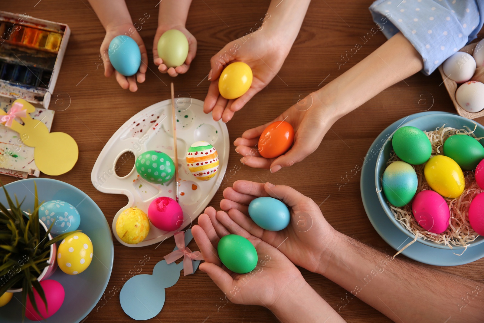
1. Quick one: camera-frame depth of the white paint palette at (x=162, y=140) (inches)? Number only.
19.8
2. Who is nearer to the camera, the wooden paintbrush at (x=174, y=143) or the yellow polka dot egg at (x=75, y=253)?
yellow polka dot egg
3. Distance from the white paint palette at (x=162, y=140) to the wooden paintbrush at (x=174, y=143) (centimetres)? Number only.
2.6
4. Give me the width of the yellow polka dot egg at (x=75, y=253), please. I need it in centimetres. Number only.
4.3
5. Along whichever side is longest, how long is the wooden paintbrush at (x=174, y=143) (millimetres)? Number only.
174
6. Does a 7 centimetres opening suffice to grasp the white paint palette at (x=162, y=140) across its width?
nope
